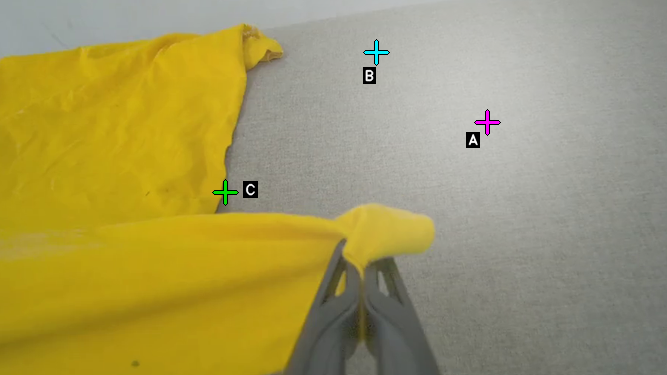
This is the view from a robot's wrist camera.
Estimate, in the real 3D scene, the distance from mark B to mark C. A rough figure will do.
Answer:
186 millimeters
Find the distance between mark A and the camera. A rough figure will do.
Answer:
244 millimeters
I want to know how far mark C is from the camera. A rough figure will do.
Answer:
245 millimeters
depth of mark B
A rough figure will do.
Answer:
330 millimeters
